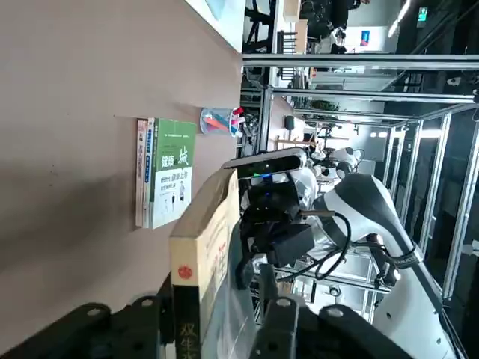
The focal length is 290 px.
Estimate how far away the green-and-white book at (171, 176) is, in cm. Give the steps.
Actual size ~ 23.6 cm
Endpoints: (168, 222), (175, 120)
Apparent size = sqrt((175 - 168)**2 + (222 - 120)**2) = 102 px
Depth = focal length * actual size / apparent size = 290 * 23.6 / 102 = 67.1 cm
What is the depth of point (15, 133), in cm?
36.5
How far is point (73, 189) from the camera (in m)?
0.462
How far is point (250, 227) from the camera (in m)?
0.370
